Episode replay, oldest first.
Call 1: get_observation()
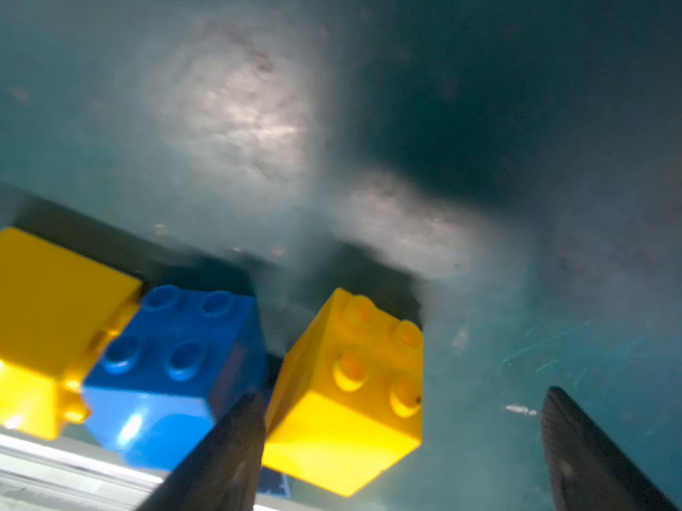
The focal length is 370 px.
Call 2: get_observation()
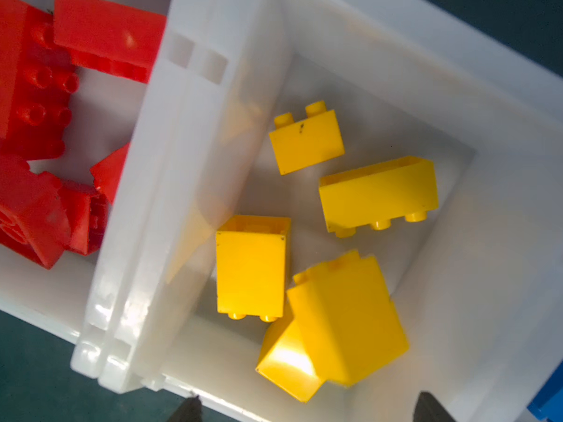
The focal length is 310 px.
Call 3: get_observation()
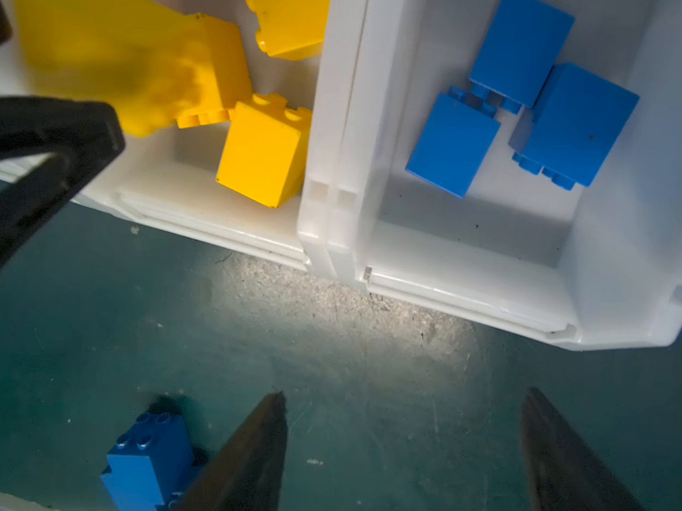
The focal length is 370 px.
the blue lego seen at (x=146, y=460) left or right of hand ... left
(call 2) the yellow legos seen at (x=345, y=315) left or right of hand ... right
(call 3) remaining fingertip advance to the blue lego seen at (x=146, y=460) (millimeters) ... 79
